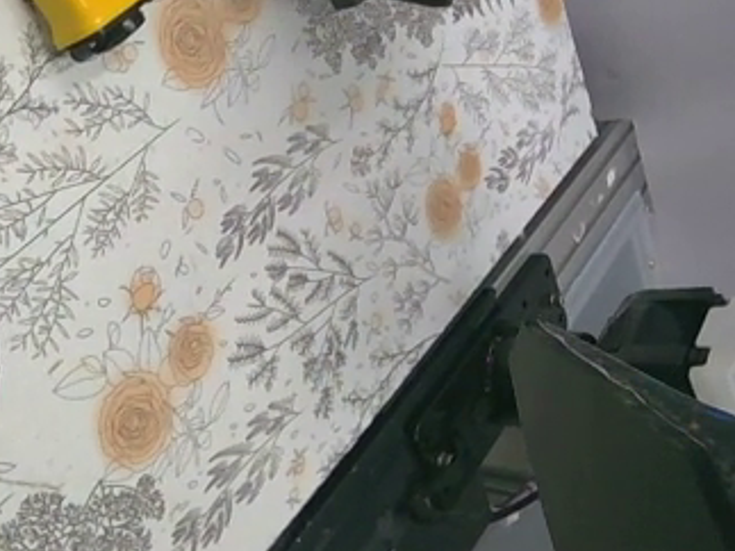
Q: The spot at (105, 71) is it farther from camera than the spot at (483, 228)?
A: no
Q: The spot at (595, 10) is it farther from camera than the spot at (688, 342)?
A: yes
Q: The spot at (590, 356) is it farther from camera than the spot at (155, 278)?
A: no
Q: Determine whether the spot at (321, 215) is positioned at a distance of less than 9 inches from the camera.
A: no
Q: How much is the distance from the spot at (590, 356) to the spot at (105, 71)?
A: Approximately 11.3 inches.
Q: What distance is there between the spot at (155, 278) and the spot at (483, 228)?
A: My estimate is 11.0 inches.
